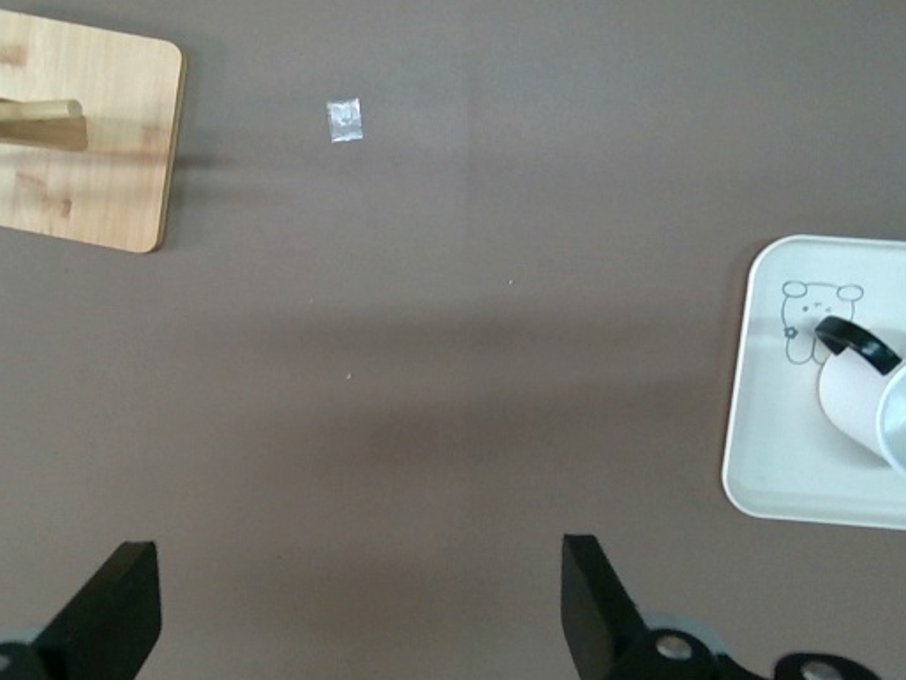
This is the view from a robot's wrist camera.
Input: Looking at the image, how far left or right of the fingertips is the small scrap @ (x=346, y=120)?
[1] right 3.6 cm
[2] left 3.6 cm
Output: [2] left 3.6 cm
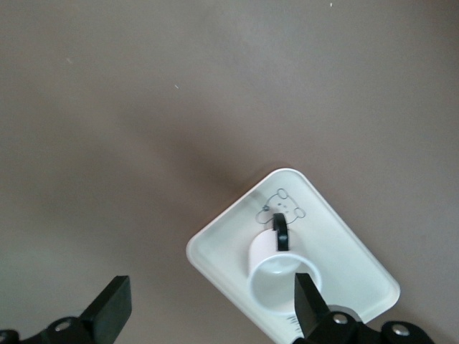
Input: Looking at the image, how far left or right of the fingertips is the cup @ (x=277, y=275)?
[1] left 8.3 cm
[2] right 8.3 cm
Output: [2] right 8.3 cm
